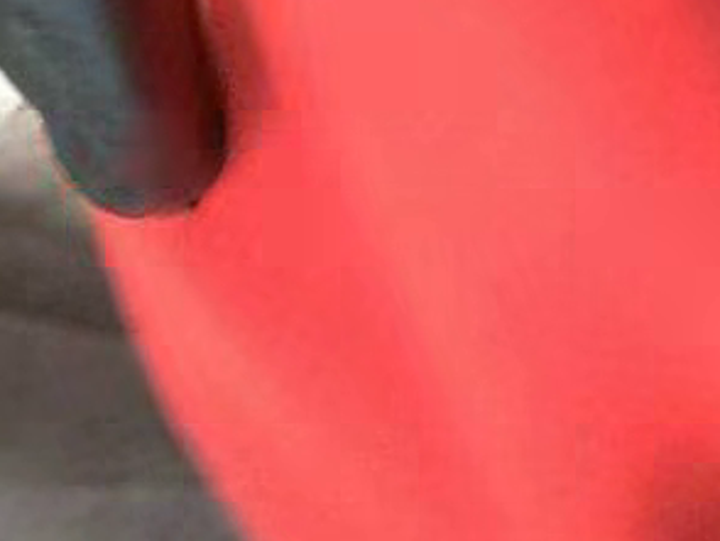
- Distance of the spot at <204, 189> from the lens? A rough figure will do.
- around 9 centimeters
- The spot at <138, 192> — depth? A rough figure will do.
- around 8 centimeters
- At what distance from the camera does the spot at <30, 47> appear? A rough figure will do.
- around 7 centimeters
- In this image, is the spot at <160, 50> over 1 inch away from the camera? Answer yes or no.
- yes
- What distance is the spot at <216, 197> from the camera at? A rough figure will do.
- around 9 centimeters
